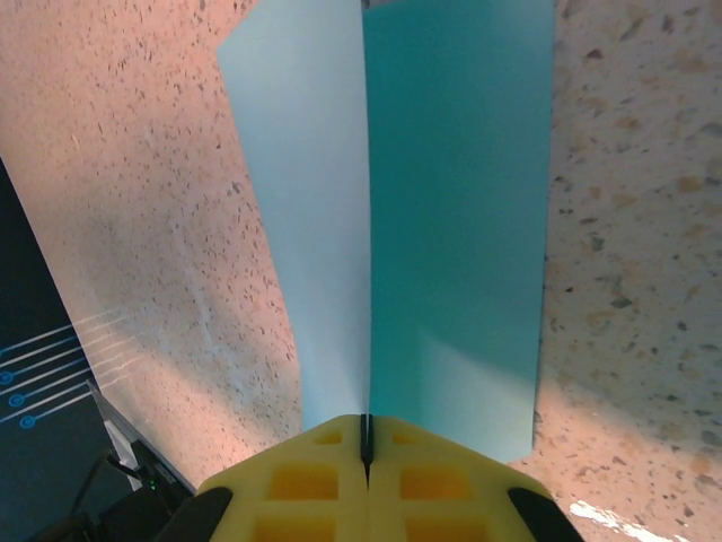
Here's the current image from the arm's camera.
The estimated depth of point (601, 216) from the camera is 7.7 cm.
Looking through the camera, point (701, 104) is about 6.3 cm away.
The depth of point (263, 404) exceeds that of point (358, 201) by 9.7 cm.
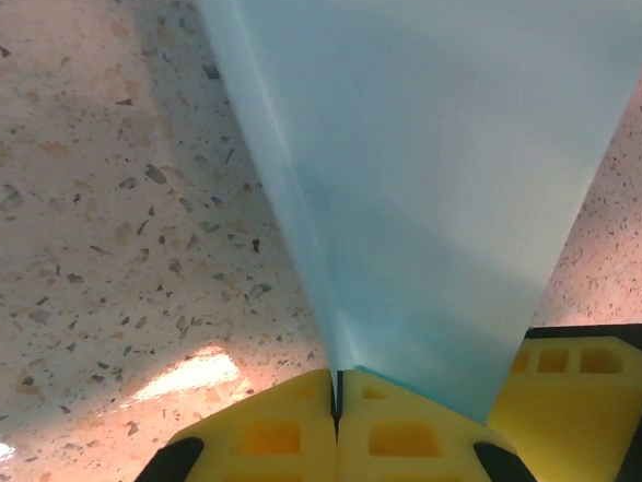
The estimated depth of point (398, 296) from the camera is 10.7 cm.
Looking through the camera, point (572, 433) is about 11.5 cm away.
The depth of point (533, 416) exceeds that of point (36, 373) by 2.7 cm.
